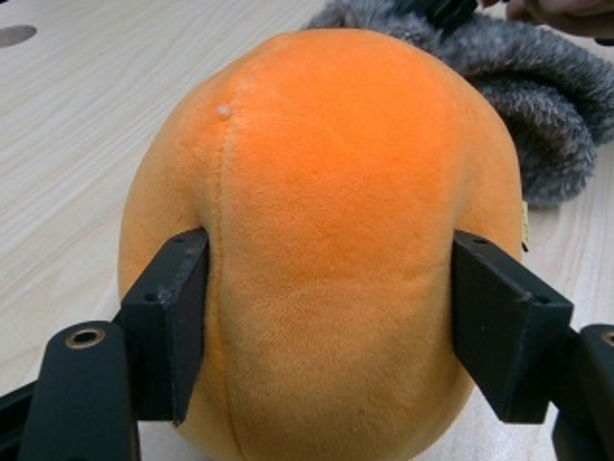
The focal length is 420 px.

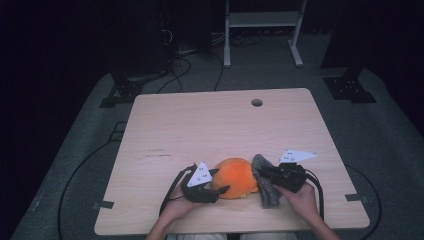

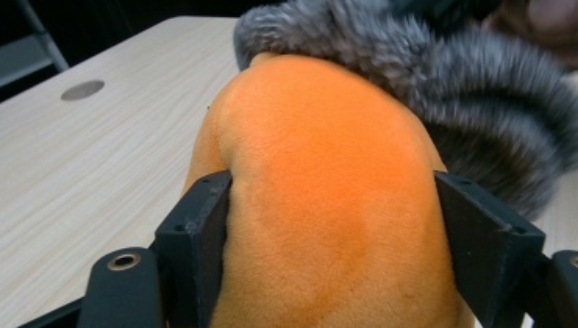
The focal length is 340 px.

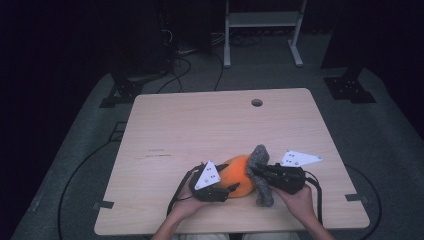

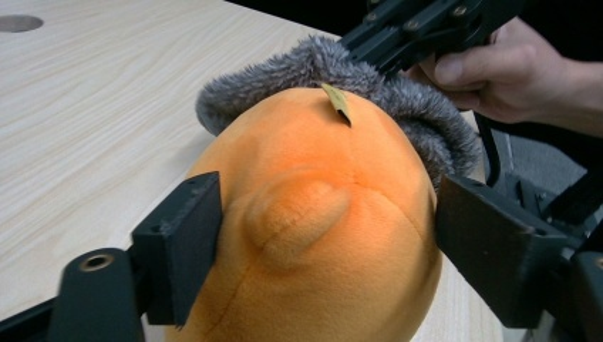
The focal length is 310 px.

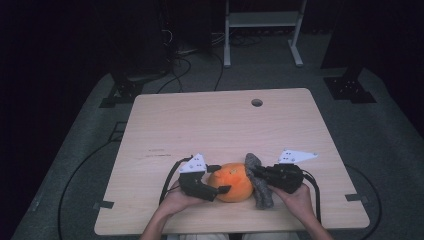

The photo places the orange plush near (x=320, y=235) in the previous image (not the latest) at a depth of 7.9 centimetres.
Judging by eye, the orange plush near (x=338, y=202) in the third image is 8.0 centimetres from the camera.
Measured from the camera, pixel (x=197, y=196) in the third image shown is 7.8 centimetres away.
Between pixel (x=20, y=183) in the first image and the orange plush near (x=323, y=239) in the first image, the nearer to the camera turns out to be the orange plush near (x=323, y=239) in the first image.
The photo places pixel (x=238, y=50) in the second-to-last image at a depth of 37.8 centimetres.
